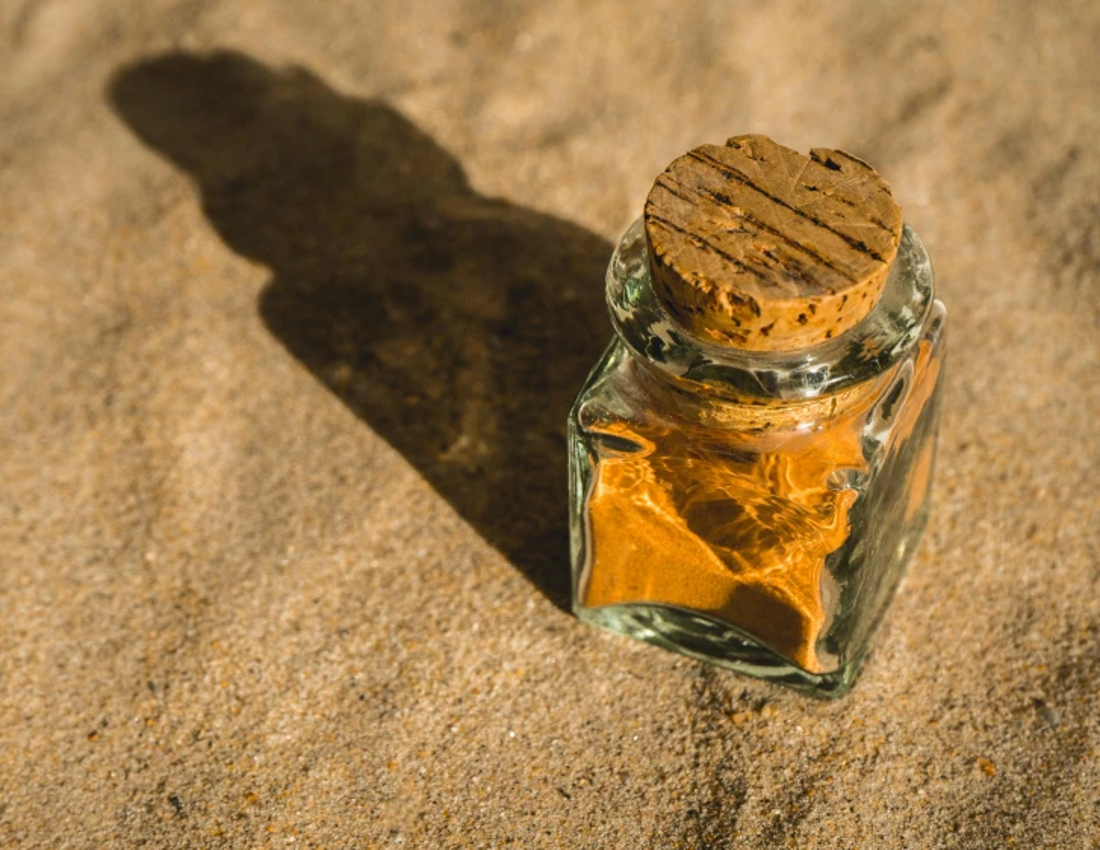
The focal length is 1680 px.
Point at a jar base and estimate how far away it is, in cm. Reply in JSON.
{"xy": [716, 646], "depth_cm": 23.5}
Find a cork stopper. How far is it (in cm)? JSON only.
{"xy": [769, 242], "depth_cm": 19.2}
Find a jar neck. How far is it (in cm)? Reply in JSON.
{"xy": [770, 368], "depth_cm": 19.4}
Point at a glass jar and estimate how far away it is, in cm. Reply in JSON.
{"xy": [755, 478], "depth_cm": 20.7}
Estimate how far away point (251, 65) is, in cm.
32.7
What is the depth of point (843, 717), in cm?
23.4
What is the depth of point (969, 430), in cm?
26.4
